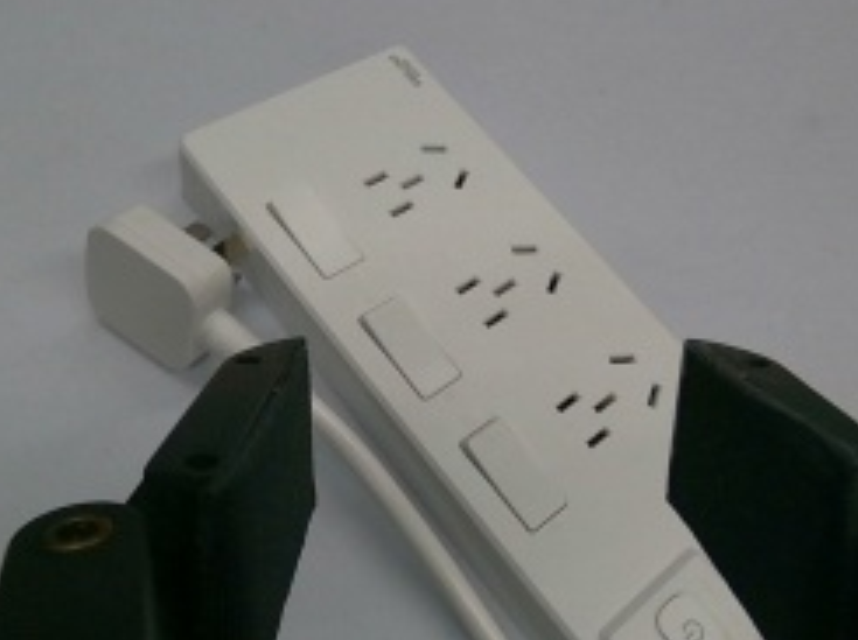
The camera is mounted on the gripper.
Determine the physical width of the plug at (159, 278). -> 3.7 centimeters
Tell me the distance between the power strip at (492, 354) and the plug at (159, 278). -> 8.9 centimeters
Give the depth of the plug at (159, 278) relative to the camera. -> 19.1 centimeters
